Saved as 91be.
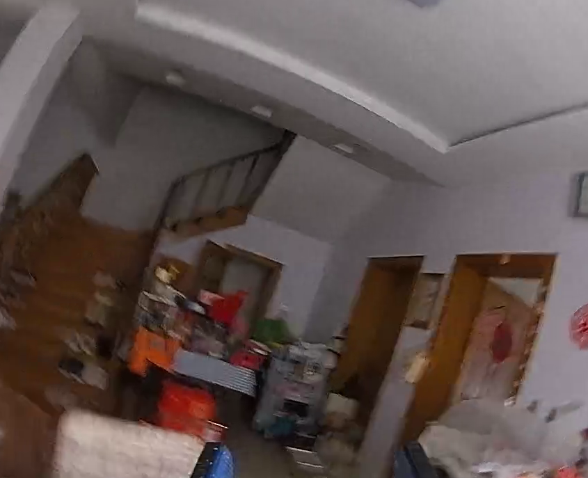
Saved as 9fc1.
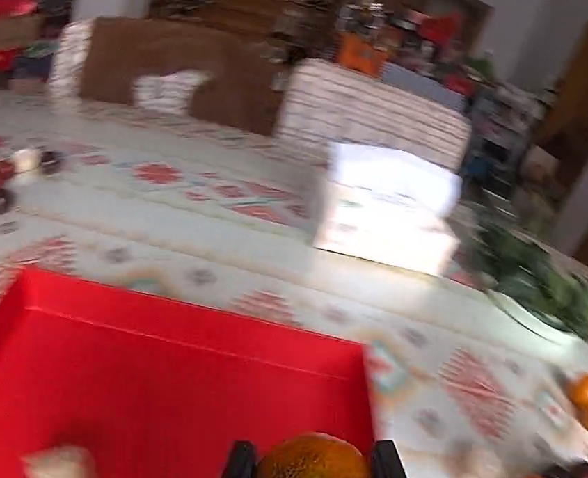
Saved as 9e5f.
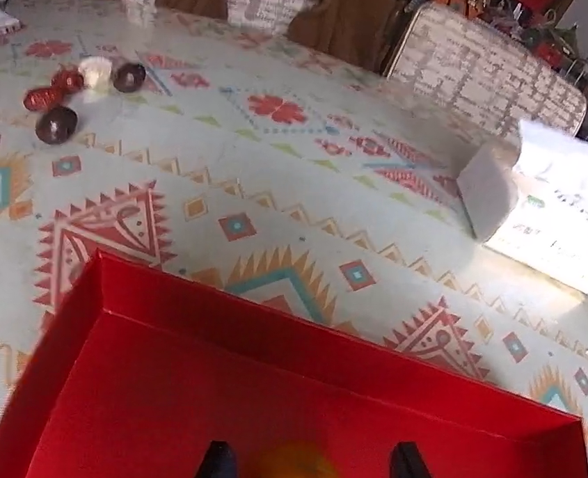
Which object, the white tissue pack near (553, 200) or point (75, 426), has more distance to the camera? The white tissue pack near (553, 200).
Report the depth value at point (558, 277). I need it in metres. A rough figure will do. 0.3 m.
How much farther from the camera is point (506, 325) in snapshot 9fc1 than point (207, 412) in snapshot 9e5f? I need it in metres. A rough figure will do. 0.3 m.
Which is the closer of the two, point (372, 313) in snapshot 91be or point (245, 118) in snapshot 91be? Point (372, 313) in snapshot 91be.
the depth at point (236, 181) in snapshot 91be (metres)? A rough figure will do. 5.3 m.
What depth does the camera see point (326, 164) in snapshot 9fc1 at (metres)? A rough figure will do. 0.6 m.
